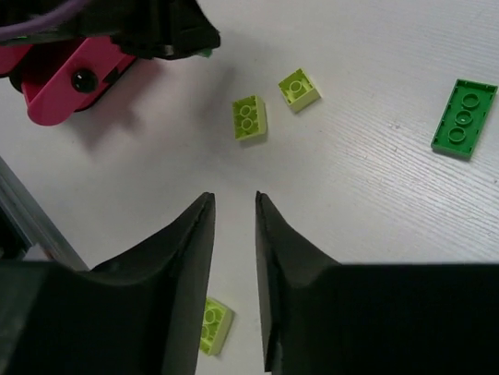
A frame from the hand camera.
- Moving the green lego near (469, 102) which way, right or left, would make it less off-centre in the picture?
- Left.
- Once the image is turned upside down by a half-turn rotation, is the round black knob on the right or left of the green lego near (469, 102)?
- Right.
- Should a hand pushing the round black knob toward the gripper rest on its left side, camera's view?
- Yes.
